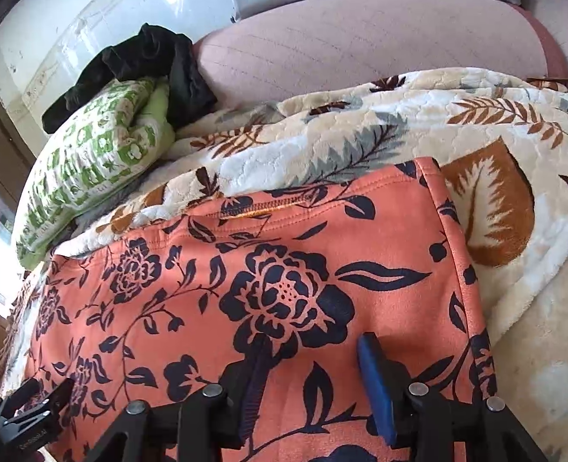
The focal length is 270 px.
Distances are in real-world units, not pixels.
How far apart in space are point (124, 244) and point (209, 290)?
152mm

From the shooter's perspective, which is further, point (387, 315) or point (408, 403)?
point (387, 315)

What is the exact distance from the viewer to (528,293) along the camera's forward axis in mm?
101

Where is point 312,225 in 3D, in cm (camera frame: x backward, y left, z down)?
(-17.9, -1.9, -0.4)

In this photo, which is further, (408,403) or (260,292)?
(260,292)

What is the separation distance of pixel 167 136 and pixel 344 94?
29.0cm

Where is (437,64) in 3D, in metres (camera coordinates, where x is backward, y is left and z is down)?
(-0.303, -0.225, -0.274)

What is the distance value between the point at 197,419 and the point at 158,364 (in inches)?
4.06

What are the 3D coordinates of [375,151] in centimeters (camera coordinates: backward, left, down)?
(-24.5, -8.8, -8.1)

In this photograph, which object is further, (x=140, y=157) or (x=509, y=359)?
(x=140, y=157)

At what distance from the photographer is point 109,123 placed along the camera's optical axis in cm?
32.8

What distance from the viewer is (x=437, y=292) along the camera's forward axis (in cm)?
10.8

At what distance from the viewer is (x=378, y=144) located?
24.6 cm

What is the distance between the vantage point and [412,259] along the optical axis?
0.12 m

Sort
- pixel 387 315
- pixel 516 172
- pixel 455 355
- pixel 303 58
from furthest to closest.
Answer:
pixel 303 58, pixel 516 172, pixel 387 315, pixel 455 355

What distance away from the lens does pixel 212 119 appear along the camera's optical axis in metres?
0.41

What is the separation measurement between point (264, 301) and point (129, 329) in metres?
0.11

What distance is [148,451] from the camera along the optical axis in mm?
44

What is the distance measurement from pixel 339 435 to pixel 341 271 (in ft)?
0.27

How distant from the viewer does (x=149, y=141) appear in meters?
0.36

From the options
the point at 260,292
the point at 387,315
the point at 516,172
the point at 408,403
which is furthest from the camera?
the point at 516,172

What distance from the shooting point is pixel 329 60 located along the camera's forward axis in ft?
1.13

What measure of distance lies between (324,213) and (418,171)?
74mm
